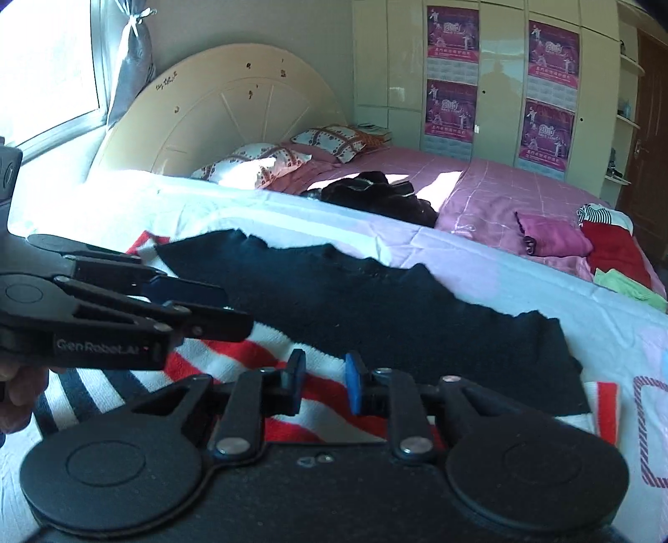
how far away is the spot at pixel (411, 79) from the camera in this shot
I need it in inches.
77.0 in

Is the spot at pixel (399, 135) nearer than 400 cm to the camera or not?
yes

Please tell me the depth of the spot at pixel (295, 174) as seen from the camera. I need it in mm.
1312 mm

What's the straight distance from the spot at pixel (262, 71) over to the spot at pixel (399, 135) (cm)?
133.8 cm

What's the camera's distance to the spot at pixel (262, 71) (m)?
1.347 m

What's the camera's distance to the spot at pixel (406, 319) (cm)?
21.8 cm

